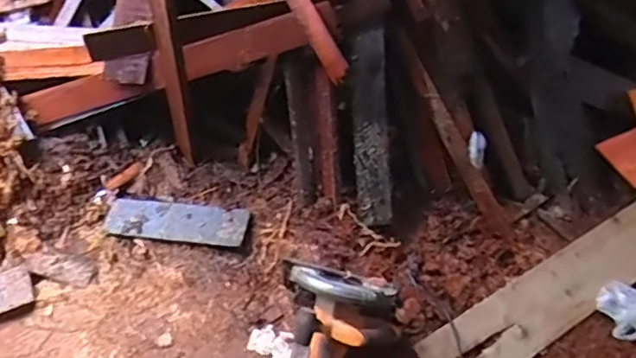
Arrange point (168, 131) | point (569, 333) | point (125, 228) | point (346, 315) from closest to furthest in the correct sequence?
point (346, 315)
point (569, 333)
point (125, 228)
point (168, 131)

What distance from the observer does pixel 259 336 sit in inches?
61.54

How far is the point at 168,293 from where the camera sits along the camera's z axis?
1671mm

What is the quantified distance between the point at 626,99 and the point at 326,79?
1.179 m

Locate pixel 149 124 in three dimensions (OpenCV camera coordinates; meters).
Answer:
(-0.555, -0.178, 1.951)

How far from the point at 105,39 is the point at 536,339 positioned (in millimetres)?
1496

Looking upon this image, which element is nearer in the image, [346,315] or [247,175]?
[346,315]

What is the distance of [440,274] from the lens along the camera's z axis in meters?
1.662

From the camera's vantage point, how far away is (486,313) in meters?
1.575

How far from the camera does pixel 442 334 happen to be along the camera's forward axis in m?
1.538

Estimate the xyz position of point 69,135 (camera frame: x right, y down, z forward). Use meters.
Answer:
(-0.810, -0.142, 1.926)

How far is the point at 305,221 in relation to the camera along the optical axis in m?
1.725

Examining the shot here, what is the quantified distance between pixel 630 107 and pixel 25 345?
209.5 centimetres

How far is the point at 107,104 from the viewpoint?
1887mm

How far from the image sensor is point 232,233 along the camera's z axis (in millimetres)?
1703

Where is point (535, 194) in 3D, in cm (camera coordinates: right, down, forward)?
(68.9, 4.8, 187.3)

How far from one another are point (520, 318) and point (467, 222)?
0.318 meters

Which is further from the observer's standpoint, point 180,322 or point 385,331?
point 180,322

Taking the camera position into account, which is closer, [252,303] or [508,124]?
[252,303]

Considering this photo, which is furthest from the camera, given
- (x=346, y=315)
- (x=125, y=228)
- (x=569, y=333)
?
(x=125, y=228)

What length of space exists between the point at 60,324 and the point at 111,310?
0.137 metres

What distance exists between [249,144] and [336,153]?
0.311 meters

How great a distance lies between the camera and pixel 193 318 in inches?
64.04
